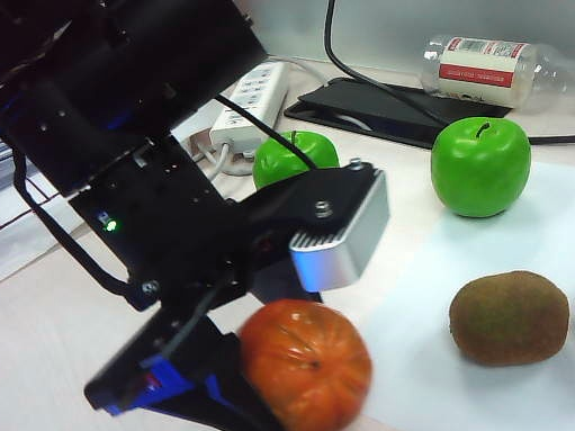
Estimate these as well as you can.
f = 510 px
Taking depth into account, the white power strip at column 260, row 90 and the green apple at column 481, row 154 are 13.7 inches apart.
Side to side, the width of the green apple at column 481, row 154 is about 3.0 inches.
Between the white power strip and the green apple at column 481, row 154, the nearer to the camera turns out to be the green apple.
